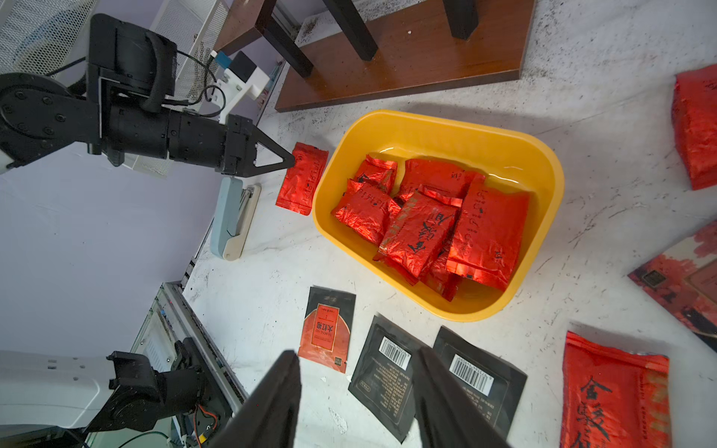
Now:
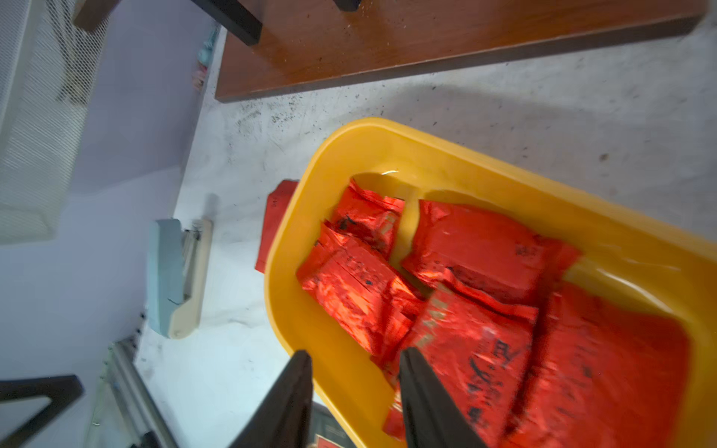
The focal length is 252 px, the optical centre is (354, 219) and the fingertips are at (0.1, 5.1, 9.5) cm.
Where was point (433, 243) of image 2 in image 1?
[410, 178]
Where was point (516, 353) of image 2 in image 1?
[446, 218]
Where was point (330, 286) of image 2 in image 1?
[352, 209]
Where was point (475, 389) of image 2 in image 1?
[422, 234]
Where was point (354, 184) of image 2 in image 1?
[368, 158]
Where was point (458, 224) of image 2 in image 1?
[424, 167]
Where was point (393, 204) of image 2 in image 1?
[391, 165]
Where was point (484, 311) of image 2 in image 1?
[435, 201]
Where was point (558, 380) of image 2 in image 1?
[468, 216]
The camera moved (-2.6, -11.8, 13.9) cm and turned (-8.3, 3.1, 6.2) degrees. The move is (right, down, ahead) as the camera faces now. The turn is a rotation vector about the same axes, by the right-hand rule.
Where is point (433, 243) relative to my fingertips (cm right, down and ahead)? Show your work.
Match in image 1: (410, 178)
Lens distortion: small
Without the rotation = (410, 178) rotated by (8.3, -3.1, -6.2) degrees = (391, 135)
Shift in y = 135 - 243 = -108 px
Pixels from centre = 135 - 219 = -84 px
Depth = (focal length * move down - pixels from centre * move ahead) / shift = (252 * (-11.8) - (-84) * 13.9) / (-108) = (-2973.6 - (-1167.6)) / (-108) = -1806 / (-108) = 16.7 cm
Right of the camera = (x - centre x) * depth / focal length = (433 - 354) * 16.7 / 252 = 5.2 cm
Down from the camera = (y - centre y) * depth / focal length = (243 - 219) * 16.7 / 252 = 1.6 cm
Offset = (right, down, depth) - fingertips = (5.2, 1.6, 16.7) - (0.1, 5.1, 9.5) = (5.1, -3.5, 7.2) cm
Between the fingers? no
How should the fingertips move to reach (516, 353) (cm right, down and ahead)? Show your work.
Match in image 1: (446, 218)
Lens distortion: small
Without the rotation = (446, 218) rotated by (8.3, -3.1, -6.2) degrees = (429, 172)
Shift in y = 172 - 353 = -181 px
Pixels from centre = 172 - 219 = -47 px
Depth = (focal length * move down - pixels from centre * move ahead) / shift = (252 * (-11.8) - (-47) * 13.9) / (-181) = (-2973.6 - (-653.3)) / (-181) = -2320.3 / (-181) = 12.8 cm
Right of the camera: about 8.3 cm
Down from the camera: about 6.4 cm
Offset = (right, down, depth) - fingertips = (8.3, 6.4, 12.8) - (0.1, 5.1, 9.5) = (8.2, 1.3, 3.3) cm
Between the fingers? no
